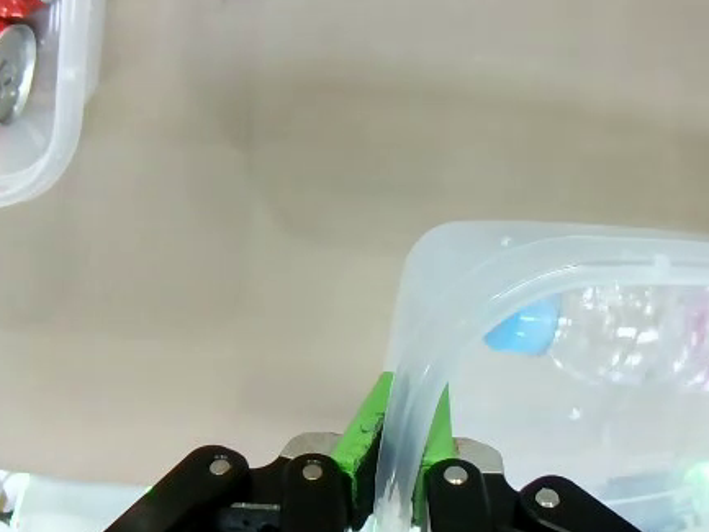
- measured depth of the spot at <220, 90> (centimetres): 29.0
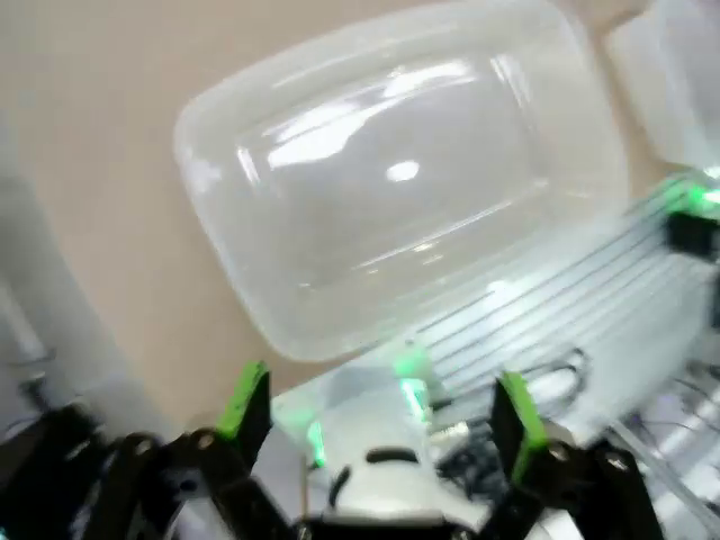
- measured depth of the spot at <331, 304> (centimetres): 39.3
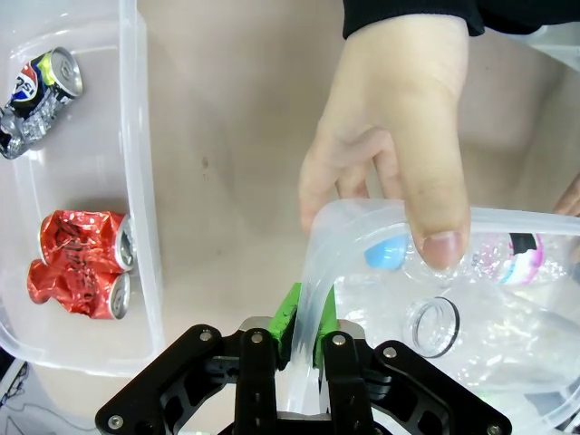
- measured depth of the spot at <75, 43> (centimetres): 23.1
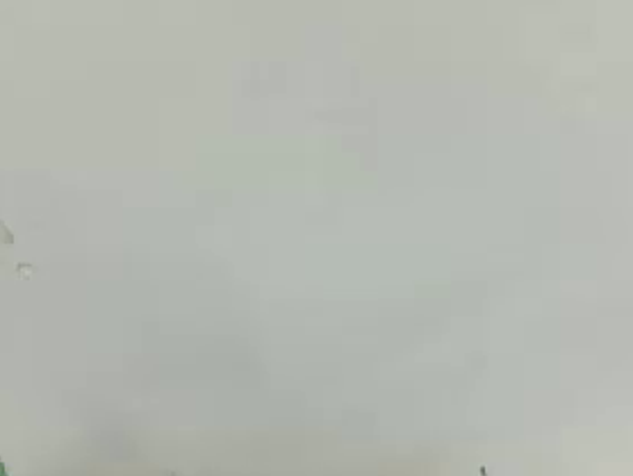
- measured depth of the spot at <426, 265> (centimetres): 24.1
